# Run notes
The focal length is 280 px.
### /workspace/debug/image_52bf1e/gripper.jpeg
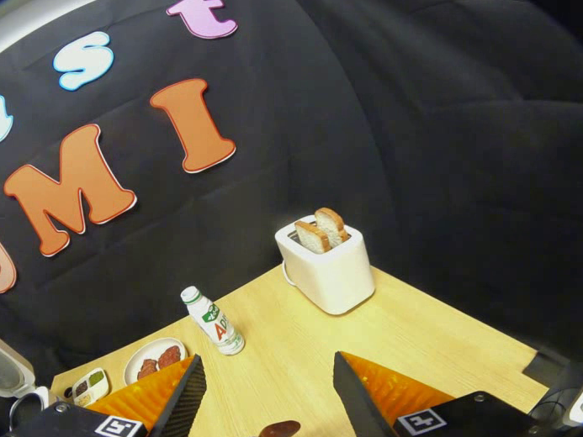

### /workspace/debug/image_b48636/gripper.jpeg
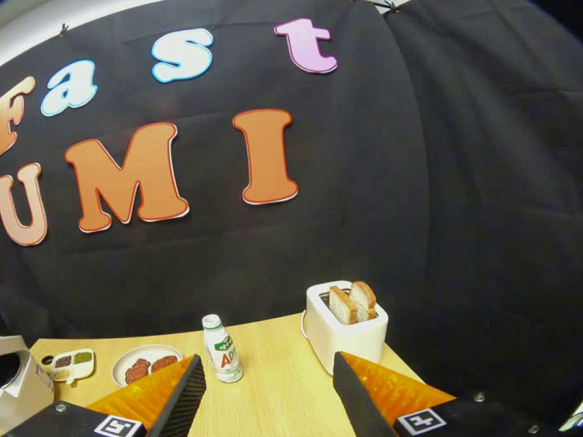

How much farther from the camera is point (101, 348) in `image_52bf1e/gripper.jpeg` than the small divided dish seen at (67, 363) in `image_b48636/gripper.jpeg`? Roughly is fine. 21 cm
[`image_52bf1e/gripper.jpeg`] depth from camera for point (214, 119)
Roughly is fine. 71 cm
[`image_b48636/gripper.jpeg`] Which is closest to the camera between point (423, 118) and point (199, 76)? Point (199, 76)
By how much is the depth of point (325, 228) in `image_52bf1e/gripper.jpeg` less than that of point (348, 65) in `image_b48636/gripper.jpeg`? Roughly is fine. 31 cm
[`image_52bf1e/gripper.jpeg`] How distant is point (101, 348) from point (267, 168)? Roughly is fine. 92 cm
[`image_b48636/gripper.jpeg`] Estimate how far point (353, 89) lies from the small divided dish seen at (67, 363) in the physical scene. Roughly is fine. 134 cm
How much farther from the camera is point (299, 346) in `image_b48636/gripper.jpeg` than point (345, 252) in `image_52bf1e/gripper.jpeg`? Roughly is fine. 14 cm
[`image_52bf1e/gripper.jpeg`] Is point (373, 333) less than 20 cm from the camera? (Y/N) N
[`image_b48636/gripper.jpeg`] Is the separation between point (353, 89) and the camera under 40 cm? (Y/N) N
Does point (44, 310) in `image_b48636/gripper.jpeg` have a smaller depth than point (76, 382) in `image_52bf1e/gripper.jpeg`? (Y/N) N
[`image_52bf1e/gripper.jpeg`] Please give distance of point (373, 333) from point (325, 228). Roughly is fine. 23 cm
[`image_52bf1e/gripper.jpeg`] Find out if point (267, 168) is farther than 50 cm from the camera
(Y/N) Y
